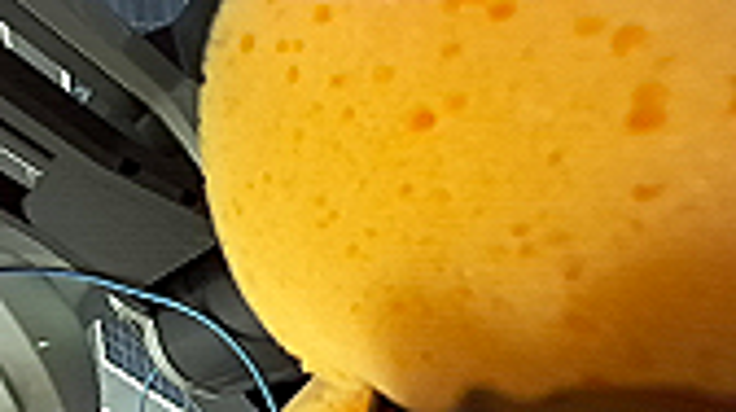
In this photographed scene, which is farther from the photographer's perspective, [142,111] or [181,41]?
[181,41]

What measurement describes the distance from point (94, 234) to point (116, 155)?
0.225ft

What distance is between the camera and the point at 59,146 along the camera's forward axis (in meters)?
0.171

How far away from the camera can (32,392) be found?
44.9 cm

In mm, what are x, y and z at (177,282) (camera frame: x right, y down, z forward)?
(-119, 48, 252)

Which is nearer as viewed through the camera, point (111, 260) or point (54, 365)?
point (111, 260)

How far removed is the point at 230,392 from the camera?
28.5 cm

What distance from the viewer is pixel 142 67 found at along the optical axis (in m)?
0.199

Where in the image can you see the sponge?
(484, 186)

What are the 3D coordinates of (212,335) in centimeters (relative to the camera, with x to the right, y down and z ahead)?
(-9.3, 8.0, 24.4)

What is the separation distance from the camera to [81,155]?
0.567 feet

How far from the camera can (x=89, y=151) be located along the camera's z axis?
17.3 centimetres

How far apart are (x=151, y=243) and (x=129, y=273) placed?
4.5 centimetres

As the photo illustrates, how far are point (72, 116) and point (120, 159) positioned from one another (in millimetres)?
27

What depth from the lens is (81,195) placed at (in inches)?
7.77

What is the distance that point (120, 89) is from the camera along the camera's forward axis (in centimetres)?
19.7

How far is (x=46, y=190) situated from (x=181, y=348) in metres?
0.128
